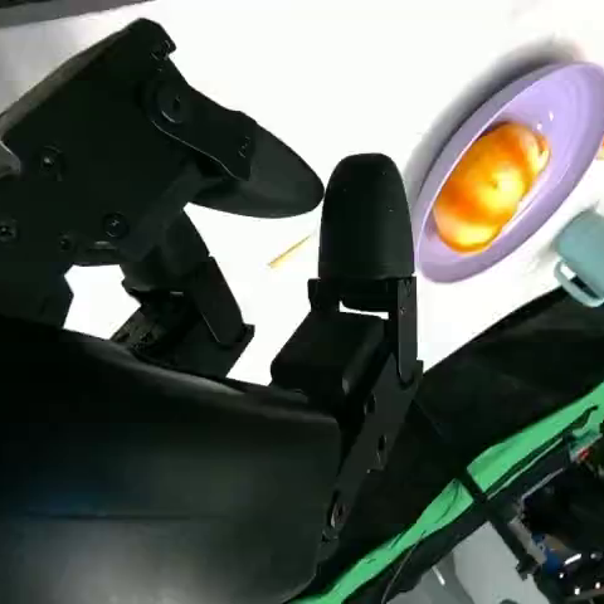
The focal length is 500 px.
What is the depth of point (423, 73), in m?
0.275
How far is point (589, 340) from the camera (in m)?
1.039
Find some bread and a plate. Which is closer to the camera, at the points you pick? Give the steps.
Bread: pixel (493, 184), depth ≈ 33.2 cm
Plate: pixel (566, 125), depth ≈ 38.0 cm
Depths: 33.2 < 38.0
Closer: bread
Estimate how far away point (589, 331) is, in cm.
104.9
